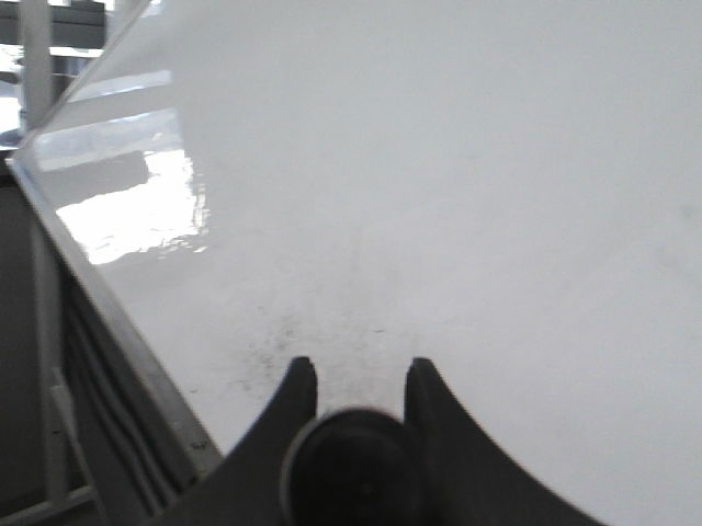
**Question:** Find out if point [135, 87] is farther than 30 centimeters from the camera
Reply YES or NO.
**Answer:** YES

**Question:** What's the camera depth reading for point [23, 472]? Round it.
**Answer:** 116 centimeters

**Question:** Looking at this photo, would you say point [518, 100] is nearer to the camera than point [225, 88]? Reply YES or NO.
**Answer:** YES

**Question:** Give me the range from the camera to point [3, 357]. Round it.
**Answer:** 106 centimeters

